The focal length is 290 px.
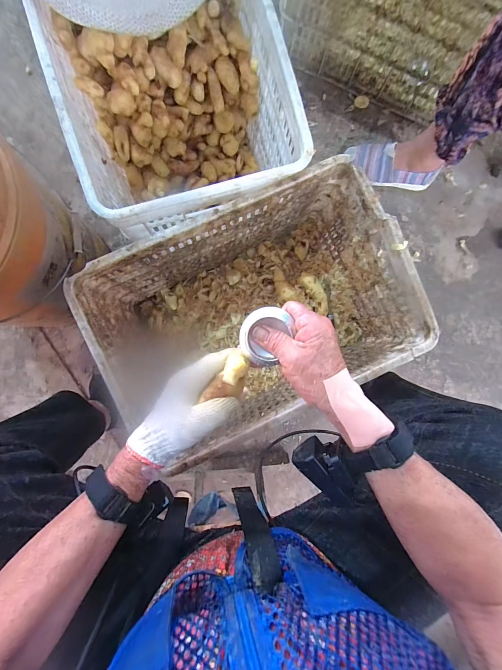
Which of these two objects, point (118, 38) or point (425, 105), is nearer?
point (118, 38)

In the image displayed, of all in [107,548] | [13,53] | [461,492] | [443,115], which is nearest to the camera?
[461,492]

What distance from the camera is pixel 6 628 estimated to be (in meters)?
0.22

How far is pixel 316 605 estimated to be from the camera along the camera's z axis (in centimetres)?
22.8

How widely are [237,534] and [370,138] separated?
0.92 meters

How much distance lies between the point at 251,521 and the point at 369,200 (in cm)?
50.5

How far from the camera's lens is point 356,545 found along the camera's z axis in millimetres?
333

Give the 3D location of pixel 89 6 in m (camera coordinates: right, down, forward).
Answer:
(-0.240, -0.486, 0.423)

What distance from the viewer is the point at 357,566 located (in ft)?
1.06

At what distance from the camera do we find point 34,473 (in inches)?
12.30

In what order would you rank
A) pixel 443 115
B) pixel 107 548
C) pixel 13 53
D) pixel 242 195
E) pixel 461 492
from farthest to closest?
pixel 13 53 → pixel 443 115 → pixel 242 195 → pixel 107 548 → pixel 461 492

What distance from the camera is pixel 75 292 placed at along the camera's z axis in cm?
44.2

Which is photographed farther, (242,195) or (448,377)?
(448,377)

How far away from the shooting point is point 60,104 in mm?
431

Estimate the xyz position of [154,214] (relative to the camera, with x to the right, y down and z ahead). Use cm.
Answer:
(-15.1, -18.9, 44.7)

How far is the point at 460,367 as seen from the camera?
2.517 ft

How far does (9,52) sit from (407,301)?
1.11 meters

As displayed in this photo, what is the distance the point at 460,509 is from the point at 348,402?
12.6 centimetres

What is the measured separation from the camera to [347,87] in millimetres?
754

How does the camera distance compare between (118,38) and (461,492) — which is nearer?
(461,492)

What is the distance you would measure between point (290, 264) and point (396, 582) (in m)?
0.58

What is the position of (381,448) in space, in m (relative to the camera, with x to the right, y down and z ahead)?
(0.116, 0.101, 0.254)

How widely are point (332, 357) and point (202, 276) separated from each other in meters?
0.49
